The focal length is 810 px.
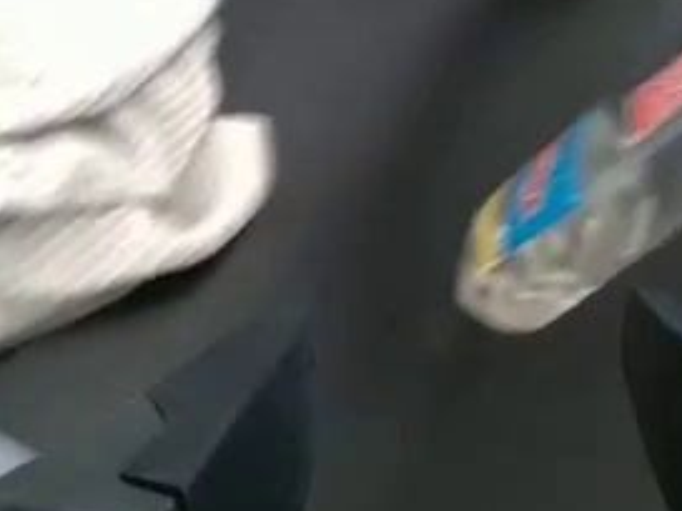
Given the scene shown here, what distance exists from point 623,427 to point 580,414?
2.8 cm

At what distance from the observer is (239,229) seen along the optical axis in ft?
1.36

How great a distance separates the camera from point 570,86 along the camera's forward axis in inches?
21.01

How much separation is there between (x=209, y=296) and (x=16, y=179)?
0.11m

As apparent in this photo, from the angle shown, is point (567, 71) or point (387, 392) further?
point (567, 71)

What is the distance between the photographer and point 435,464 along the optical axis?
1.303 feet

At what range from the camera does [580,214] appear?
0.34 metres

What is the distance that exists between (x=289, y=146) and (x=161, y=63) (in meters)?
0.08

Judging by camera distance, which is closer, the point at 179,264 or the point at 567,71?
the point at 179,264

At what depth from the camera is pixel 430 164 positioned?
0.47 metres

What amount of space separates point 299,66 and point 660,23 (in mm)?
304

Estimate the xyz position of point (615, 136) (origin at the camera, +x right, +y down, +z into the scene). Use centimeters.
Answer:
(11.4, -4.9, 32.8)

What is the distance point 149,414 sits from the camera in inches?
2.87

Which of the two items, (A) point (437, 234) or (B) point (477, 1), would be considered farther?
(B) point (477, 1)

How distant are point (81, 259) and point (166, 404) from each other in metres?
0.28

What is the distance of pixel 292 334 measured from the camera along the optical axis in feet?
0.30

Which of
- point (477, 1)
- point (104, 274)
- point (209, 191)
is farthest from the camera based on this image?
point (477, 1)

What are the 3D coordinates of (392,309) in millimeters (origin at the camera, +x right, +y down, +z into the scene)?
(27, 27, 424)

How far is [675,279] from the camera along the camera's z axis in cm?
49.6

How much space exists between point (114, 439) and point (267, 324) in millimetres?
26

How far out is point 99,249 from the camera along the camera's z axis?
34.6cm

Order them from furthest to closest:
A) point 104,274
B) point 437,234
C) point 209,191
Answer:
1. point 437,234
2. point 209,191
3. point 104,274

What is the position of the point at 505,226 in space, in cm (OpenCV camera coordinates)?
(8.0, -1.4, 39.1)
